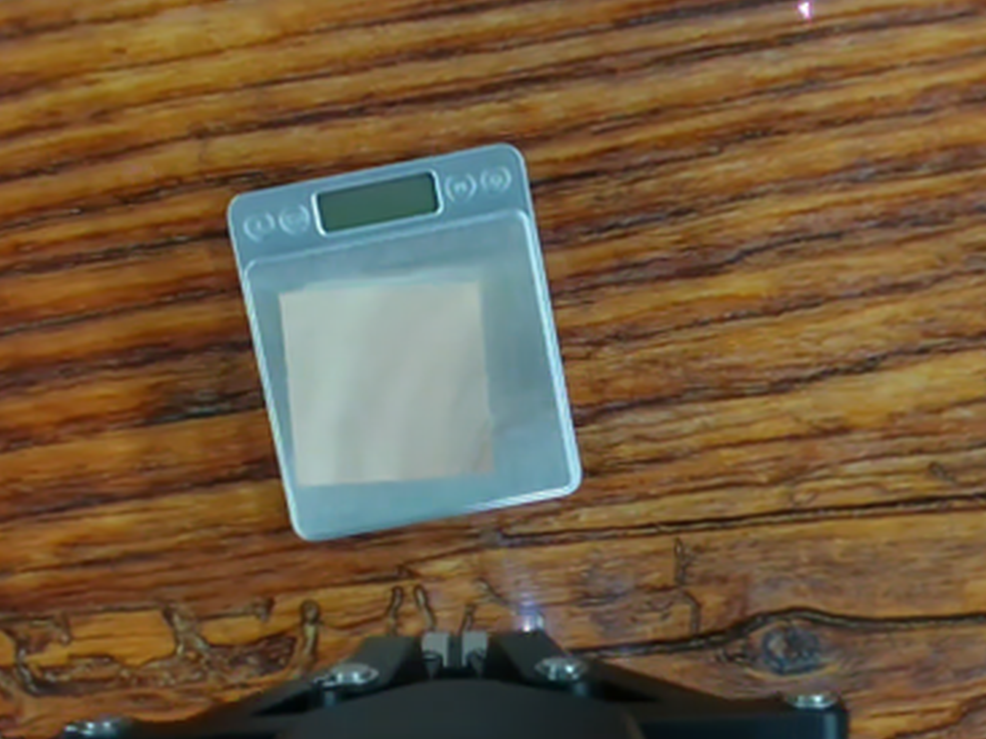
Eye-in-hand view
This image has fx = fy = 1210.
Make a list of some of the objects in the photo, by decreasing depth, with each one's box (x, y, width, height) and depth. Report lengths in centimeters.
1. beige square paper: [279, 279, 213, 207], 42.8 cm
2. silver digital scale: [228, 145, 352, 395], 42.6 cm

